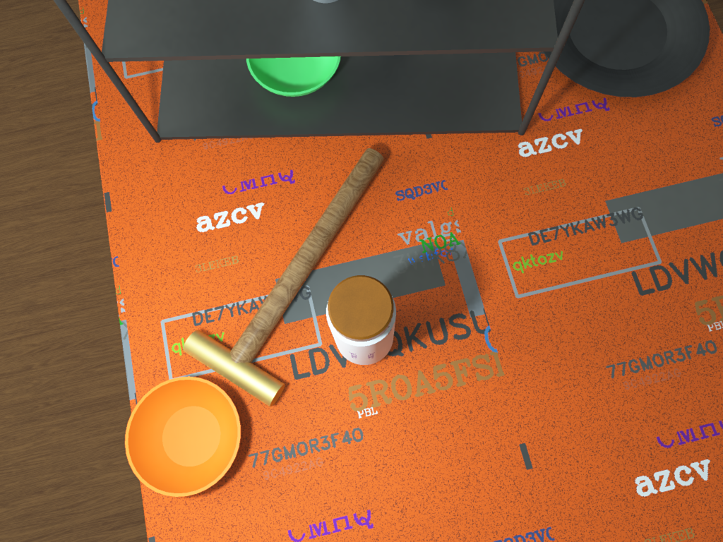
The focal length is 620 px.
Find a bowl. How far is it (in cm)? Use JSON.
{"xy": [183, 436], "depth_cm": 63.8}
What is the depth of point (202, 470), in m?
0.623
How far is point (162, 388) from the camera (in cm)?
62.7
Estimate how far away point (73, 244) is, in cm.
137.6
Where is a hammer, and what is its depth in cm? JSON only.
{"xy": [282, 293], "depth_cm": 65.6}
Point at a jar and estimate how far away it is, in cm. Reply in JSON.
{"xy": [362, 319], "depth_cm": 52.5}
